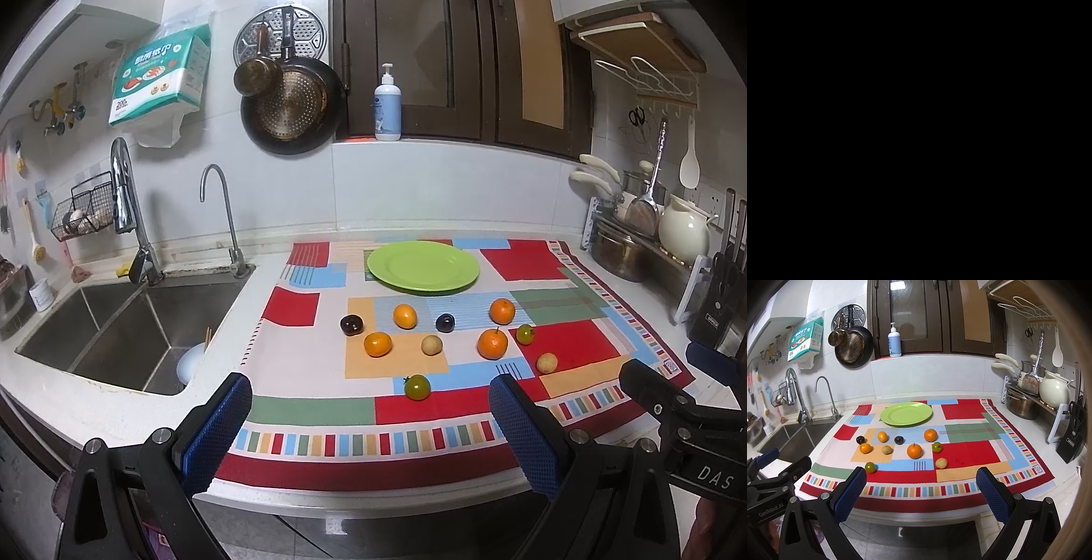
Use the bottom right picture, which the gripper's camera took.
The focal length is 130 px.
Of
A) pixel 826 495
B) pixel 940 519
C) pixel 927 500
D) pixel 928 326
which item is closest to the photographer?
pixel 826 495

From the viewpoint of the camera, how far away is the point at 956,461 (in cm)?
33.4

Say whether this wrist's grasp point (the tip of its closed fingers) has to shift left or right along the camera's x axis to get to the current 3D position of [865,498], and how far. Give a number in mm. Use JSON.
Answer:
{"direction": "left", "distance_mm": 124}

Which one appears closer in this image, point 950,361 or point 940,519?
point 940,519

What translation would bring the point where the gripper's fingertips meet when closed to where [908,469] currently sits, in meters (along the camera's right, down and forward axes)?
(-0.034, 0.067, 0.193)

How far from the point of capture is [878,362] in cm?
58.0

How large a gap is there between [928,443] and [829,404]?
69.0 cm

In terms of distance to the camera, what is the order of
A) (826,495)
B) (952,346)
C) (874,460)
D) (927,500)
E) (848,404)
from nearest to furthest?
(826,495)
(927,500)
(874,460)
(952,346)
(848,404)

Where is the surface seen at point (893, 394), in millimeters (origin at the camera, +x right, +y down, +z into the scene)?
(-148, -179, 676)

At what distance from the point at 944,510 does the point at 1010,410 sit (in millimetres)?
607

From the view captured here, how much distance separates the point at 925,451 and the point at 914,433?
99mm

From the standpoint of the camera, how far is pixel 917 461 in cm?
34.5

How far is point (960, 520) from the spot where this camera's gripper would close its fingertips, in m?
0.174

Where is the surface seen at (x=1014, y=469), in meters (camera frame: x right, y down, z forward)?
(0.250, 0.112, 0.283)

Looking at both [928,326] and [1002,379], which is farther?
[1002,379]

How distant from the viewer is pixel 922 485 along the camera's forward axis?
0.278 metres

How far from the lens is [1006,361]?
56.9cm

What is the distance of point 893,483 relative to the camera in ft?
0.932

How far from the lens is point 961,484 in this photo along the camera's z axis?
271mm

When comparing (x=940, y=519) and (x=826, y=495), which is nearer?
(x=826, y=495)

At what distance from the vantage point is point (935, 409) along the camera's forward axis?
617 mm

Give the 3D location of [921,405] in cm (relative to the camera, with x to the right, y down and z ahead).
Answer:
(-0.1, -10.4, 61.7)

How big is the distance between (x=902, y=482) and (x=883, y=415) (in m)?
0.344

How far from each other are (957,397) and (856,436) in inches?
20.40

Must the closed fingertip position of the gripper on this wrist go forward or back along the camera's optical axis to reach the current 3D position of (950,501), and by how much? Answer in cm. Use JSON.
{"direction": "forward", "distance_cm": 10.7}

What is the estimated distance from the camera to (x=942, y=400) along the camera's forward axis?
2.211 ft

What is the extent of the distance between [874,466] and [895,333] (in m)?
0.586
